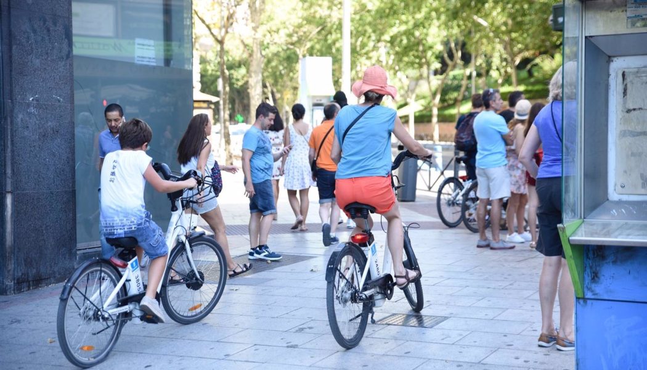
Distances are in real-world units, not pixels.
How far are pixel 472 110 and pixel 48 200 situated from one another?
5.87 meters

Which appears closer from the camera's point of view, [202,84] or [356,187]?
[356,187]

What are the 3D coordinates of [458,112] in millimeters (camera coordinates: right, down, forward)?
(6484, -3471, 40094)

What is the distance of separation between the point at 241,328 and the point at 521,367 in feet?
7.01

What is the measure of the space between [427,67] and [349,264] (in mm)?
37953

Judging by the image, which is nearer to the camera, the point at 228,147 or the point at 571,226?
the point at 571,226

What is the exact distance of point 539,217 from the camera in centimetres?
532

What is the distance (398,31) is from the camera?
39.4 meters

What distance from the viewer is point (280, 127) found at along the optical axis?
1100 cm

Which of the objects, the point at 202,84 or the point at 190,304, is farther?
the point at 202,84

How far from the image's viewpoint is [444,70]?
6203 cm

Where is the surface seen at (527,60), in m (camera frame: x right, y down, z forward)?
(13.79, -8.41, 56.62)

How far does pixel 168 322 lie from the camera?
6.39m

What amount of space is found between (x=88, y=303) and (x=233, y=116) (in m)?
66.6

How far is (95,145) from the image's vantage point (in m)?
8.50

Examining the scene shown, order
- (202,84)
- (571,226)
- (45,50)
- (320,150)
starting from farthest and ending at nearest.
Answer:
1. (202,84)
2. (320,150)
3. (45,50)
4. (571,226)

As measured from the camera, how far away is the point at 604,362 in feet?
12.5

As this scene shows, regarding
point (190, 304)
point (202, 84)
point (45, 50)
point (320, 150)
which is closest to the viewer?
point (190, 304)

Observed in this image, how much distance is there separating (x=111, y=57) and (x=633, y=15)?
6533 mm

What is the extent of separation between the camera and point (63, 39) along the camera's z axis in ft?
25.5

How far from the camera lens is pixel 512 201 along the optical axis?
10219 millimetres

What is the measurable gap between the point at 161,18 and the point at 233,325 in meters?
5.04

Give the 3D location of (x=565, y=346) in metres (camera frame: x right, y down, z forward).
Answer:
(1.52, 1.02, 5.25)
